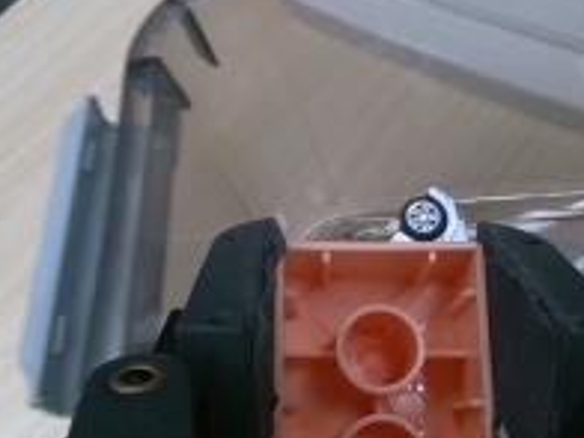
- The spot at pixel (463,409) closer than the spot at pixel (25,347)? Reply YES or NO.
- YES
- Quick one: the spot at pixel (93,46) or the spot at pixel (433,180), which is farther out from the camera?
- the spot at pixel (93,46)
- The spot at pixel (34,123) is further than the spot at pixel (528,406) by how much?
- 28.2cm
